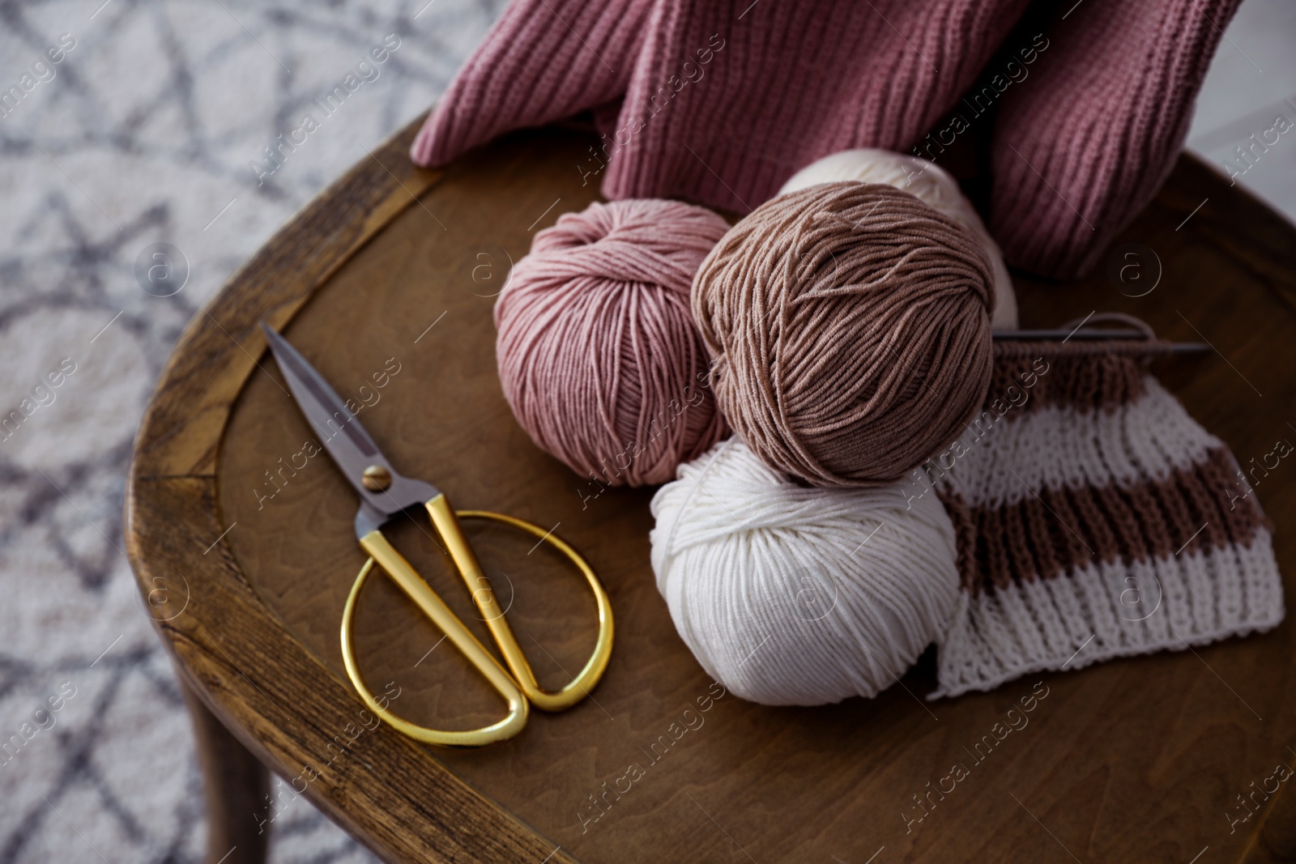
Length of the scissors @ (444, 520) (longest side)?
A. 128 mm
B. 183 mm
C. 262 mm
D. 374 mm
A
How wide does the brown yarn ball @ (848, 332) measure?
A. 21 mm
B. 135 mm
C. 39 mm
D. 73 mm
D
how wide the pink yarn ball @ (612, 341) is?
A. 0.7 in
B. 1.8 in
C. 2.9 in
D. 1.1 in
C
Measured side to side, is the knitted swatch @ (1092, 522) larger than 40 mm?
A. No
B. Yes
B
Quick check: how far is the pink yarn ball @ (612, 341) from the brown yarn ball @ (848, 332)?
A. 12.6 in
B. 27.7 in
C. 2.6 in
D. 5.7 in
C
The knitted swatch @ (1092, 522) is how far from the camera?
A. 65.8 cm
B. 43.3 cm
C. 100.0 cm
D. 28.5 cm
B
